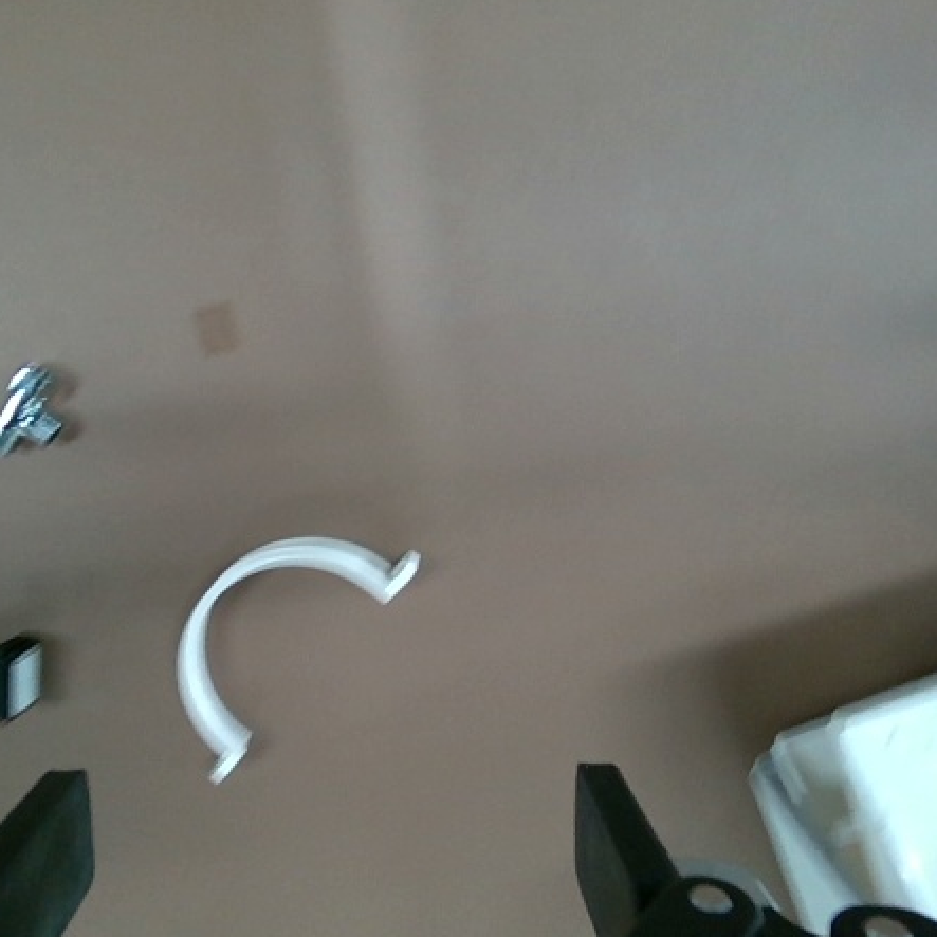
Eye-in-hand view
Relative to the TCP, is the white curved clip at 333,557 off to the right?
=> No
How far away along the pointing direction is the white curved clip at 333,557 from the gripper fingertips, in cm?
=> About 36.4 centimeters.
